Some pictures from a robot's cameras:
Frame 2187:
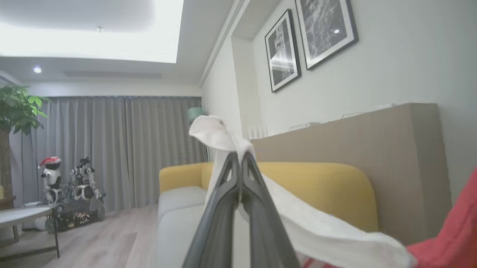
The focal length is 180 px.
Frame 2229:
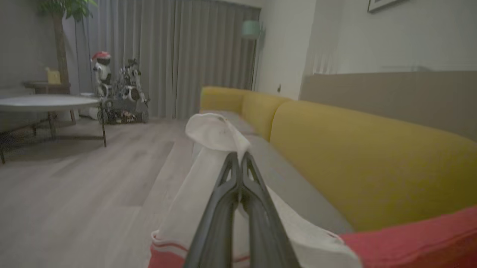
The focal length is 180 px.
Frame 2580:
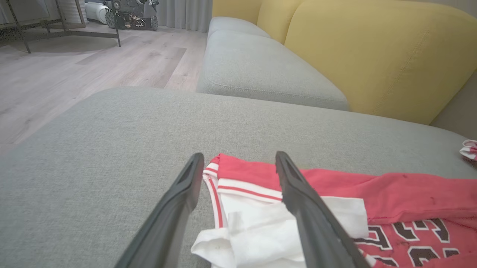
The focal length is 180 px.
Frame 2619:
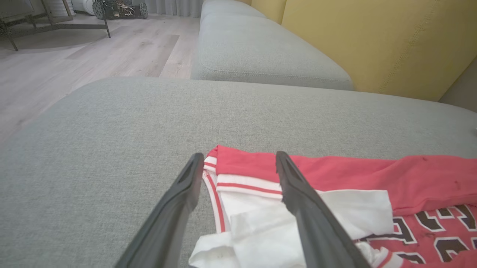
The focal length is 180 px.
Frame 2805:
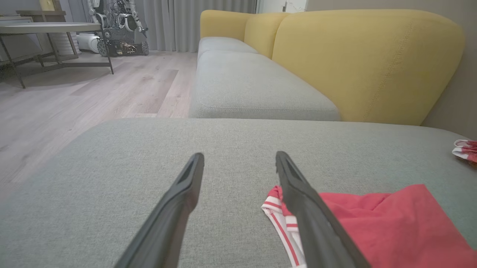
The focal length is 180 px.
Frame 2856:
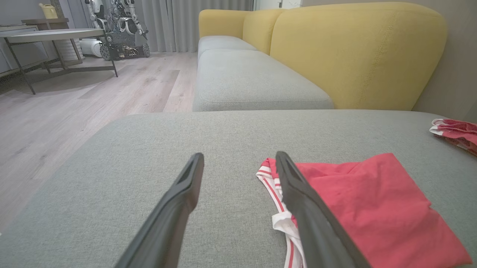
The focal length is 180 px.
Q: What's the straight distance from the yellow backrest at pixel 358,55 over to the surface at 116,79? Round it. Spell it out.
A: Seven feet.
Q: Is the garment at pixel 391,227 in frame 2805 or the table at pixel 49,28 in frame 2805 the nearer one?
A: The garment.
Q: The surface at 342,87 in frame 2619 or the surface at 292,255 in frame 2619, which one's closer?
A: The surface at 292,255 in frame 2619.
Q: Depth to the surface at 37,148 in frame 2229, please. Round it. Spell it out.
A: Five feet.
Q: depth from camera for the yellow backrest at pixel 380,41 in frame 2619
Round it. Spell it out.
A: Two feet.
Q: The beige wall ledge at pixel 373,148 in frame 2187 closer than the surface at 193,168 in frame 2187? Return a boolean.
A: True
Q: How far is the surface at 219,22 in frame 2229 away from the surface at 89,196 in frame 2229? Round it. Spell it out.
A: Eleven feet.
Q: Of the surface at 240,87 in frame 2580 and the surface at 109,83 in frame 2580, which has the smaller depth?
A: The surface at 240,87 in frame 2580.
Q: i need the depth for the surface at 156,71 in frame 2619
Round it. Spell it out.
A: Four feet.
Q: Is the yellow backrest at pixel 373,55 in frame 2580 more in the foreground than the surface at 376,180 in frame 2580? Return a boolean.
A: False
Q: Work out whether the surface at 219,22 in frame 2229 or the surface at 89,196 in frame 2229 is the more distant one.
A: The surface at 219,22 in frame 2229.
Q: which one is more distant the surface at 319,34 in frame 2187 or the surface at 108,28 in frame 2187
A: The surface at 108,28 in frame 2187.
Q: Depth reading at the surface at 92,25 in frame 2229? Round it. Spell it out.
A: Nine feet.
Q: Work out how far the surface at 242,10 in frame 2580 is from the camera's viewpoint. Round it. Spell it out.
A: Eight feet.
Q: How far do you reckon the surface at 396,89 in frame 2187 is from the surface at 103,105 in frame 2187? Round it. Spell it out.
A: Thirteen feet.
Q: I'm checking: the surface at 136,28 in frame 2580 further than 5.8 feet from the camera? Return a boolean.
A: True
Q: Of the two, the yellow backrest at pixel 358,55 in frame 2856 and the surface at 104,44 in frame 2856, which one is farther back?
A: The surface at 104,44 in frame 2856.
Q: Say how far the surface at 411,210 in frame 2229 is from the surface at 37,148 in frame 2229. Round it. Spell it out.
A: Eight feet.
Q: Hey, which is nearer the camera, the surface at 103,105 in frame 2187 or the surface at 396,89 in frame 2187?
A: The surface at 396,89 in frame 2187.
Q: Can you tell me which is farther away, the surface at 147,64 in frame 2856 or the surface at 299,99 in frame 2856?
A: The surface at 147,64 in frame 2856.
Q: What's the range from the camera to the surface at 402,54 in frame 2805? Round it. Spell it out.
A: Two feet.
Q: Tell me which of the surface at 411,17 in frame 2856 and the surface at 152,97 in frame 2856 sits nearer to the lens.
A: The surface at 411,17 in frame 2856.
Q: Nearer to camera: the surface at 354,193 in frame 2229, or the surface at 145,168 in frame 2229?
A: The surface at 354,193 in frame 2229.
